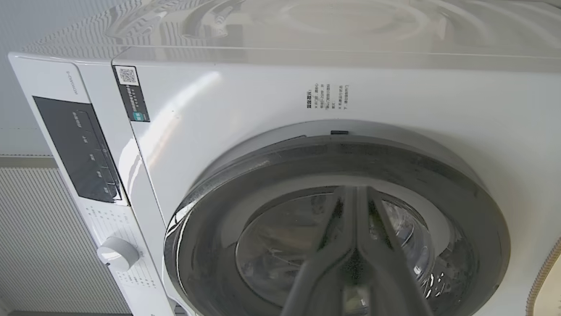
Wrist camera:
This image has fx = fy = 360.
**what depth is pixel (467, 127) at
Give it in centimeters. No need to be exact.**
37 cm

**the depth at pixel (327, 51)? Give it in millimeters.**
388 mm

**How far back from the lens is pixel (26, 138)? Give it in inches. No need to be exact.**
57 in

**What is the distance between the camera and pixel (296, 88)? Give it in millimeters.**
372 mm

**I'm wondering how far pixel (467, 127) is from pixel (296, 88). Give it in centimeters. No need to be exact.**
20 cm

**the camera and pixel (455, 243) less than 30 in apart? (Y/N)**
Y

